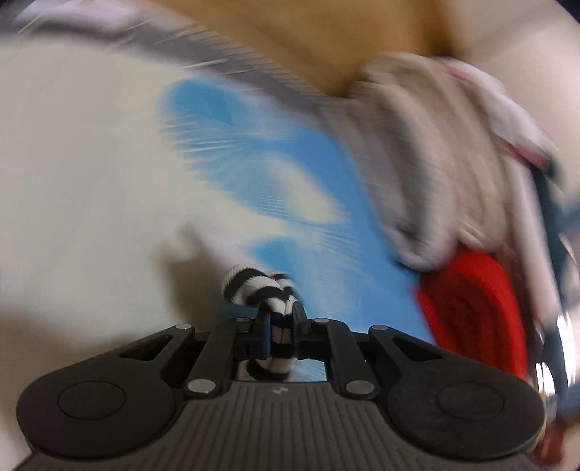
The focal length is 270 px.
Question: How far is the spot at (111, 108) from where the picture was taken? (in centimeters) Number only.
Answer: 22.3

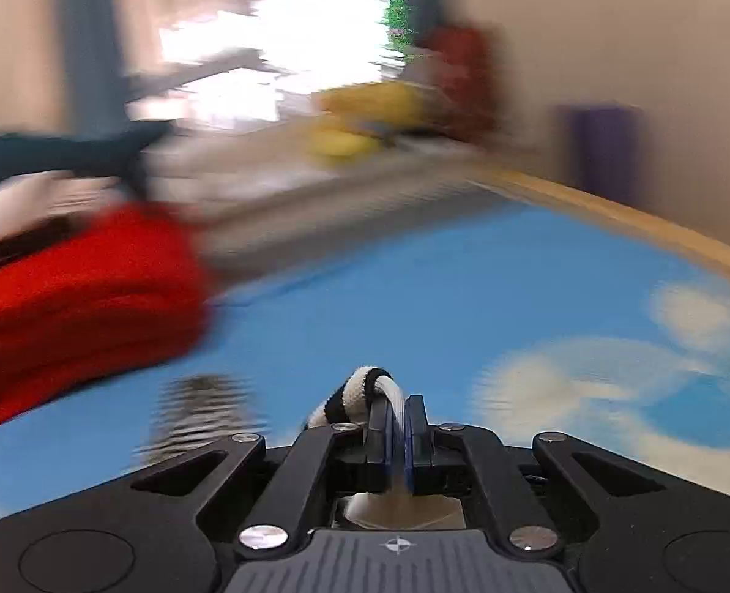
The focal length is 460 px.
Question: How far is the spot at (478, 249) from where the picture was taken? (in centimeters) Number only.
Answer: 88.4

